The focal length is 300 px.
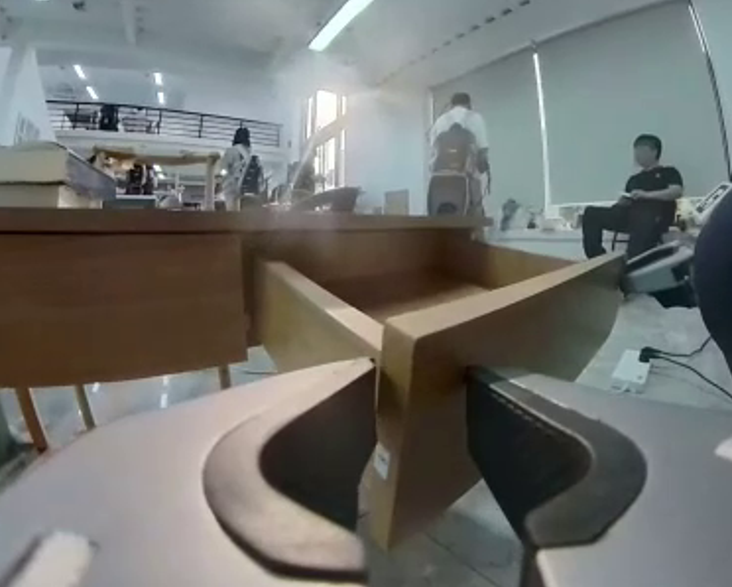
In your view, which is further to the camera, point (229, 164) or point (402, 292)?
point (229, 164)

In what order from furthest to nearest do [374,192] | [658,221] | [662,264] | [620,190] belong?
[374,192]
[620,190]
[658,221]
[662,264]

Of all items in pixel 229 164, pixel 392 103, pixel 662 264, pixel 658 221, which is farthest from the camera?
pixel 392 103

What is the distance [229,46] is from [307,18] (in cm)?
131.3

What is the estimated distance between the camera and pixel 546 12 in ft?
6.10

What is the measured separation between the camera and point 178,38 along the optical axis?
2747 millimetres

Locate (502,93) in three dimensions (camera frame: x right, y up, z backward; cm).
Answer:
(161.5, 236.7, -277.5)

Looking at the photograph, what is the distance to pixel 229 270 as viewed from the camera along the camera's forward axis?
242 mm

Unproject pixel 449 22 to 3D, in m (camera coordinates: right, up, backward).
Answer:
(0.899, 3.164, -2.476)

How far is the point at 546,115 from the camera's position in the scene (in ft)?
7.99

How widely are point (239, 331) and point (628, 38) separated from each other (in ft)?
12.17

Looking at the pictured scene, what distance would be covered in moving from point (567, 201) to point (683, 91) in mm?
1586

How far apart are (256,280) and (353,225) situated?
0.11 metres

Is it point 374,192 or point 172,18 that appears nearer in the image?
point 172,18

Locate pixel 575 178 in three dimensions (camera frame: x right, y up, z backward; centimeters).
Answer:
(211.2, 108.7, -237.4)

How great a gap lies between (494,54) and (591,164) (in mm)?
1833

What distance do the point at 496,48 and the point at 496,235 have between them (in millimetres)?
2334

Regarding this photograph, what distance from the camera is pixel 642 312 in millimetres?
1145

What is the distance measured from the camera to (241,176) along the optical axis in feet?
9.25

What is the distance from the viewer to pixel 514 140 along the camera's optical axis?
9.247ft

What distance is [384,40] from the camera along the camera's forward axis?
2.97 meters

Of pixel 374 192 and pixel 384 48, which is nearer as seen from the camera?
pixel 384 48

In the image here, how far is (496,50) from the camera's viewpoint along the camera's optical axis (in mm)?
2532
